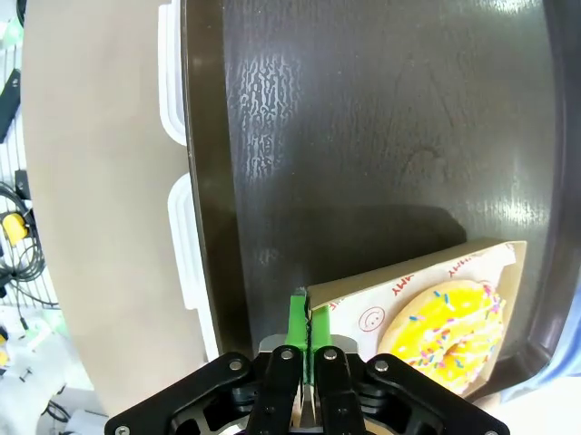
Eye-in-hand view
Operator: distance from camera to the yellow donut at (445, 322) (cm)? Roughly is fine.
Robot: 15
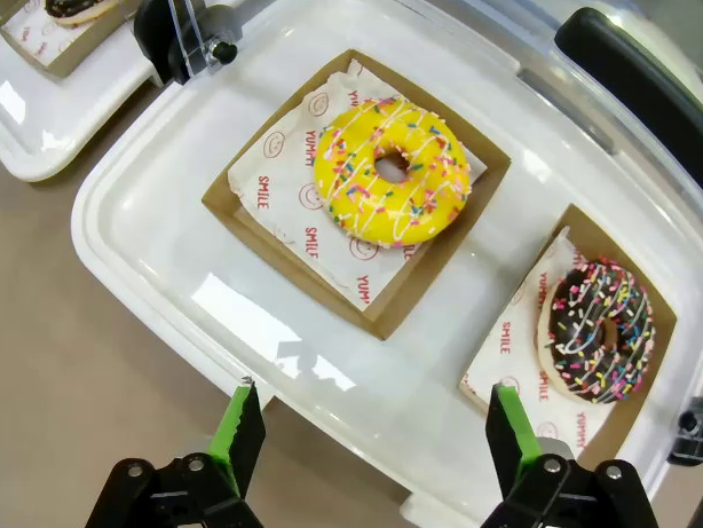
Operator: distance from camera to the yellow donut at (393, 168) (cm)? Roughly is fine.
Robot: 26
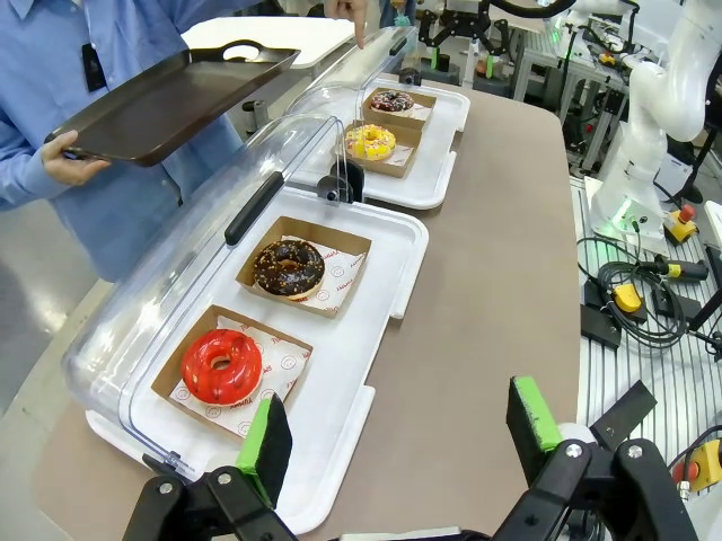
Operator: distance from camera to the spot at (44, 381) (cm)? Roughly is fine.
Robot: 118
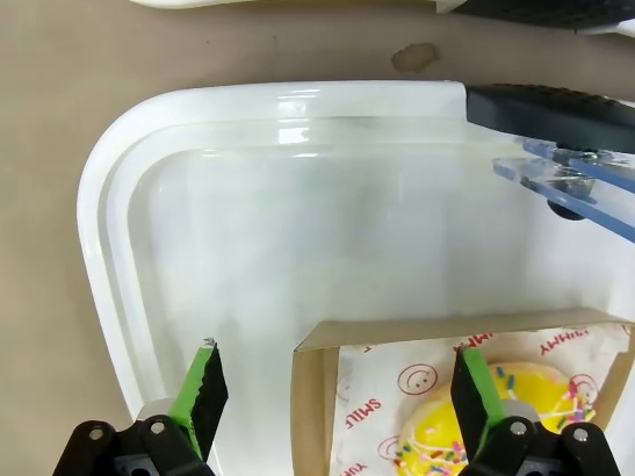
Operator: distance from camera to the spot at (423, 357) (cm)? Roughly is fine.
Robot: 17
